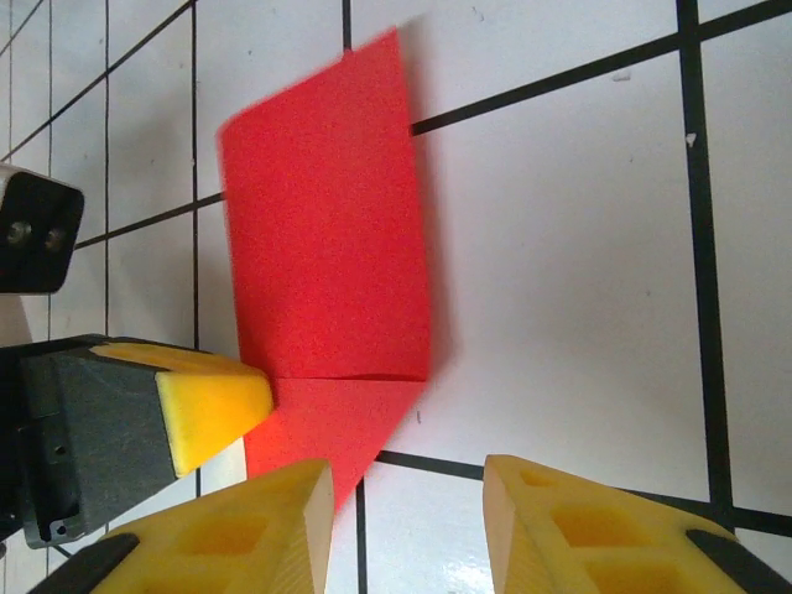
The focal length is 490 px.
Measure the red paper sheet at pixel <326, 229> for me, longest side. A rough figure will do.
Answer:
14 centimetres
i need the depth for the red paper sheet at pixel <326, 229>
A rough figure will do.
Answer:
17 centimetres
